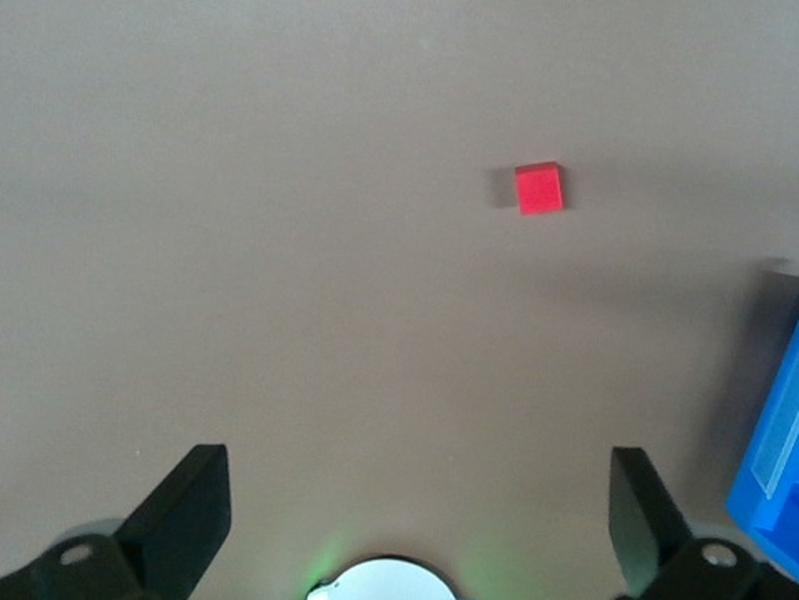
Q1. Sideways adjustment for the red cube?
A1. right by 7.6 cm

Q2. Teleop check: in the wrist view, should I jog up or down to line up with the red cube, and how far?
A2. up by 7.0 cm

